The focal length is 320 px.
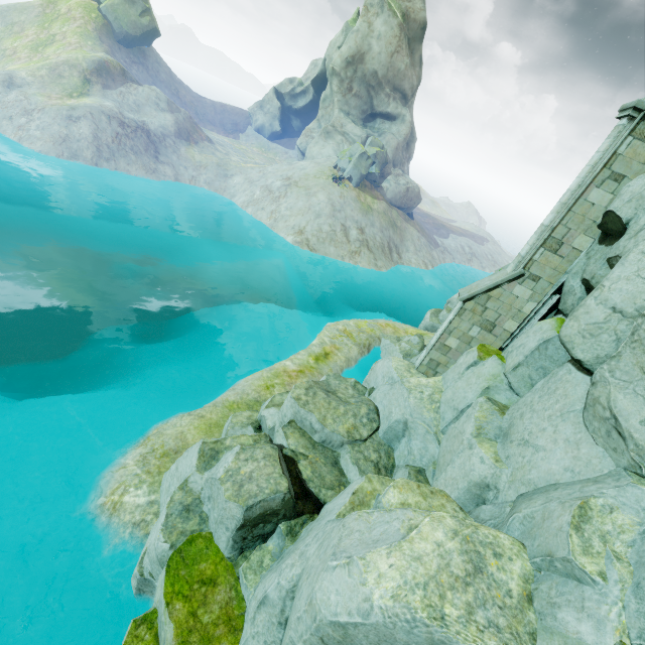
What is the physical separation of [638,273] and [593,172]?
4.92 m

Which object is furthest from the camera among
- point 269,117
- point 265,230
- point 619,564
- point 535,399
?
point 269,117

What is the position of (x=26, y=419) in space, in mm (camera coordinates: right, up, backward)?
(-11035, -3628, -12031)

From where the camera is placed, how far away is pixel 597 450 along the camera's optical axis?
18.3ft

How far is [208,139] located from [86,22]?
69.6 feet

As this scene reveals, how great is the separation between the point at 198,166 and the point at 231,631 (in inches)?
1708

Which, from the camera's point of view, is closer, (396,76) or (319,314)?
(319,314)

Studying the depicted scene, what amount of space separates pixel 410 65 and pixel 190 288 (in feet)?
143

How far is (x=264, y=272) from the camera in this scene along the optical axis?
32.9 meters

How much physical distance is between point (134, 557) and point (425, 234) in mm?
52292

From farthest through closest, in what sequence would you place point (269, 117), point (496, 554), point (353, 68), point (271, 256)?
point (269, 117) > point (353, 68) > point (271, 256) > point (496, 554)

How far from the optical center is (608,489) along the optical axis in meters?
4.83

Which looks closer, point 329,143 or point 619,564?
point 619,564

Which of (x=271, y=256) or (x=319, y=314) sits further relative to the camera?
(x=271, y=256)

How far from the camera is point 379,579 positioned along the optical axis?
4.41m

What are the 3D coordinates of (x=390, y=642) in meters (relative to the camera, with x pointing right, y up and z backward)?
(0.89, -4.21, -4.24)

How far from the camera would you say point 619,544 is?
4391mm

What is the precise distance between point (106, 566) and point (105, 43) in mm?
61209

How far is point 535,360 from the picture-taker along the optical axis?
859 cm

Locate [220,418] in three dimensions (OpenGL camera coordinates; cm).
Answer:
(-450, -423, -1418)

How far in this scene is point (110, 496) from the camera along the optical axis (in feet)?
35.1

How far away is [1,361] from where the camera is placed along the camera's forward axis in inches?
715

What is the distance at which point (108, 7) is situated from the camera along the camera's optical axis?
147 ft
